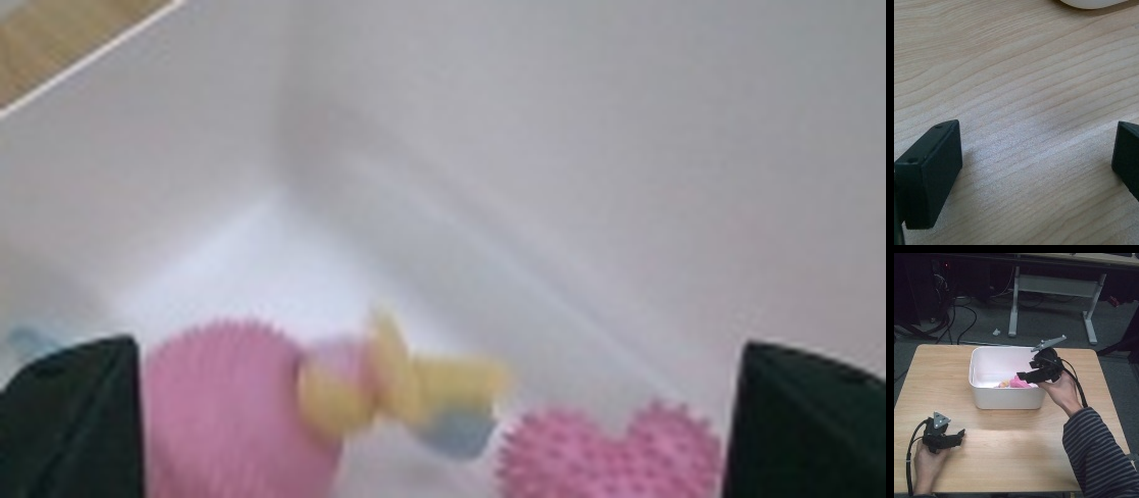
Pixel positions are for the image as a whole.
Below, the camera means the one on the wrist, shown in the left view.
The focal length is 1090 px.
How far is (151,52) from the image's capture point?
283 mm

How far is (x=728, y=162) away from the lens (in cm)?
26.4

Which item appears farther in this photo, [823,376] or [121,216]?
[121,216]

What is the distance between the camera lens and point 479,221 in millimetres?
339

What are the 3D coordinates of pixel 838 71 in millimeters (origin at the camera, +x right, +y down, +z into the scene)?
(79, -35, 231)

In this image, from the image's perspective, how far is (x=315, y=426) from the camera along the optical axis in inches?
10.35

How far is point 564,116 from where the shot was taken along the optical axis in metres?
0.296

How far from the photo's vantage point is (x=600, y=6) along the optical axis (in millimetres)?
268

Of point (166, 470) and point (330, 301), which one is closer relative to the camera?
point (166, 470)

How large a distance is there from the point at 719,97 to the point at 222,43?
132mm

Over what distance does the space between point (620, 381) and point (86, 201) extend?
159 millimetres

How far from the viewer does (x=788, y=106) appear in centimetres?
24.4

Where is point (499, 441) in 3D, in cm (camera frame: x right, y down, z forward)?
(1.6, 5.4, 30.5)

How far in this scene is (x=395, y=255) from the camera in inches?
13.31

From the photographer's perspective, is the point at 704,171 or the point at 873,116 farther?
the point at 704,171

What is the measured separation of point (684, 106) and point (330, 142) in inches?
4.81
